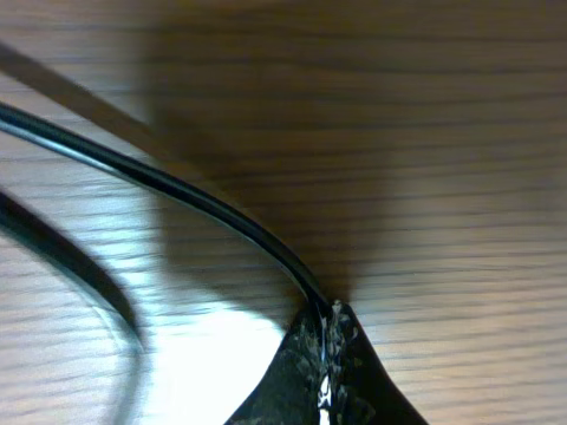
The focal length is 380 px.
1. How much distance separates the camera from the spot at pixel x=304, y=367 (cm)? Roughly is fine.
About 7 cm.
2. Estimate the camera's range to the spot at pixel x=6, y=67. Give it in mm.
It's about 72 mm away.
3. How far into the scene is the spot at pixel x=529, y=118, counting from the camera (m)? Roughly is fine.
About 0.08 m.
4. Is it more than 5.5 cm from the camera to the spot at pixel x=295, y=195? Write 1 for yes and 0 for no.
1
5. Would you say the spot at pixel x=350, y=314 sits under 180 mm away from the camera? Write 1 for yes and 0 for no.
1
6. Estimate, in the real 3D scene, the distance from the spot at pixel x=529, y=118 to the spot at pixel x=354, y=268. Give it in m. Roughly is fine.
Straight line: 0.05 m.
